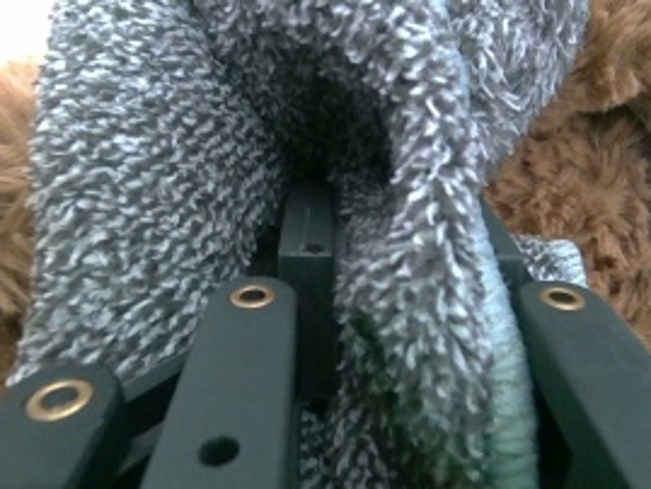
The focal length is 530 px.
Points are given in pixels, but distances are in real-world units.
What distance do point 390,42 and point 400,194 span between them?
0.97 inches

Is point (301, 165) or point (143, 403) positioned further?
point (301, 165)

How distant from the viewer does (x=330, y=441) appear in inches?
3.20

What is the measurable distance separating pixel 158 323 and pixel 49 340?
0.056 feet

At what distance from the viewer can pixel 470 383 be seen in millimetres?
67

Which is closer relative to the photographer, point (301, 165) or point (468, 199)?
point (468, 199)

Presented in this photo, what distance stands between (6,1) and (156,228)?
25.6 cm

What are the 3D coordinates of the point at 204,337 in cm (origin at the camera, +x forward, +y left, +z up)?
(6.8, 1.5, -1.2)

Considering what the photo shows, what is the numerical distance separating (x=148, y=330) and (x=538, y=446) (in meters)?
0.06

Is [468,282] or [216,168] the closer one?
[468,282]

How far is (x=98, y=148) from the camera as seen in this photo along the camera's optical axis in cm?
8.8

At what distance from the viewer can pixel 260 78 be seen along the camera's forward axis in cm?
9.3

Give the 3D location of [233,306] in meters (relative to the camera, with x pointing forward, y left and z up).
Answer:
(0.075, 0.013, -0.009)

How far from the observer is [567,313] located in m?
0.07

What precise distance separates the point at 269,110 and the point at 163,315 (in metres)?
0.04

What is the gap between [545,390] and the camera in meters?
0.07

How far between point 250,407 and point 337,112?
55mm

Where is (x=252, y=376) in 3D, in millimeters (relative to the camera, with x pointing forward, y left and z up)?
(61, 8, -15)

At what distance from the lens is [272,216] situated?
0.328 ft

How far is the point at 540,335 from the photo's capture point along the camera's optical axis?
6.8 centimetres

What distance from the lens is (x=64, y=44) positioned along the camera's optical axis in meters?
0.09
